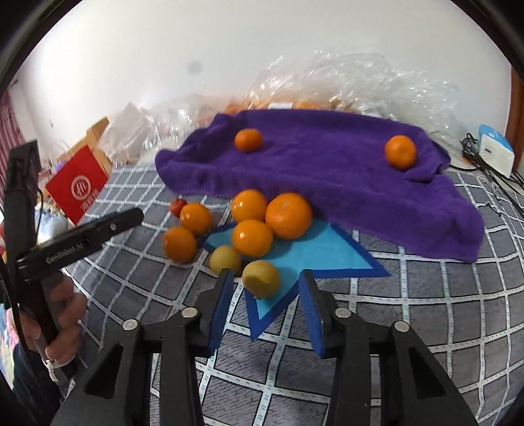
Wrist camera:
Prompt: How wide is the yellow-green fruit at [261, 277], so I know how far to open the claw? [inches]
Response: 1.1

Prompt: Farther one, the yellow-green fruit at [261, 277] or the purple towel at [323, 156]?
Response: purple towel

